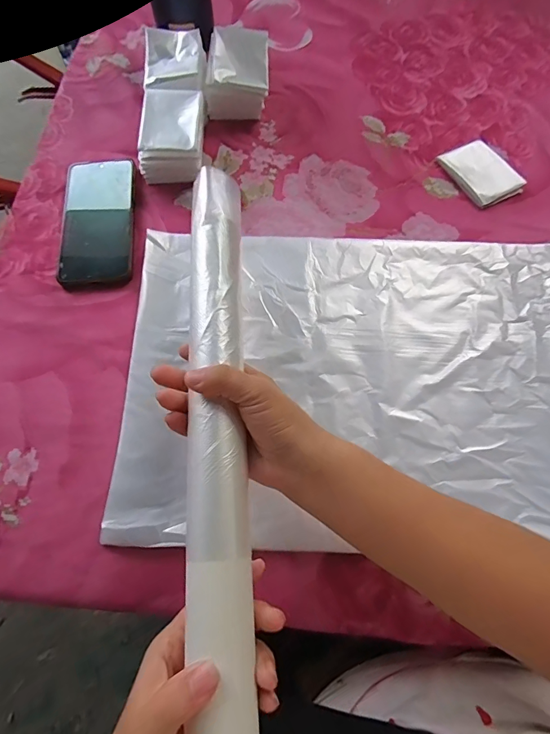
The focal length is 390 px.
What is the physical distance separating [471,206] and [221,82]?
31.5 centimetres

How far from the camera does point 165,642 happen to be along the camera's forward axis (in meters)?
0.237

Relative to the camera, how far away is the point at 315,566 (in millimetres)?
318

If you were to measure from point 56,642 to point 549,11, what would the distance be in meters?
1.378

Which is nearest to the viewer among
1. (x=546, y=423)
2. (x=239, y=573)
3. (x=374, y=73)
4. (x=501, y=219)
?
(x=239, y=573)

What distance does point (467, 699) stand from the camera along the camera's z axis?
0.958ft

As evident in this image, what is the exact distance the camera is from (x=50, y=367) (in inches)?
14.68

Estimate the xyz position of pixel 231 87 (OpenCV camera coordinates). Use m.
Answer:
(-0.049, -0.320, 0.446)

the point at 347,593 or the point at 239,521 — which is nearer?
the point at 239,521

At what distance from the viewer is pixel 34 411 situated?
0.360 meters

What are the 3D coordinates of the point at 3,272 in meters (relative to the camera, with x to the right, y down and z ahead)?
(-0.286, -0.100, 0.411)

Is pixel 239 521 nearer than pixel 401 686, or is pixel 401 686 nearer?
pixel 239 521

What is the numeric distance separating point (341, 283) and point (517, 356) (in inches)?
7.20

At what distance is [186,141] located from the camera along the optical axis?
1.327ft

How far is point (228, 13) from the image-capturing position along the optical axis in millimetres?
552

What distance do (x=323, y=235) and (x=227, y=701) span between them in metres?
0.396

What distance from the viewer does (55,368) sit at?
37.3 cm

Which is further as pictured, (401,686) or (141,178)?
(141,178)

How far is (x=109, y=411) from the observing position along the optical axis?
1.188 feet

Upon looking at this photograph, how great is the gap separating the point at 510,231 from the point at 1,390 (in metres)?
0.552

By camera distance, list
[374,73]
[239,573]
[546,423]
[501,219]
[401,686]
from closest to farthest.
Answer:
[239,573] → [401,686] → [546,423] → [501,219] → [374,73]

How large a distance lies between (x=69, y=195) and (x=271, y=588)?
0.442 metres

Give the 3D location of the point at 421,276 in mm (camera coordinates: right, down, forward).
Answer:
(151, -94, 404)
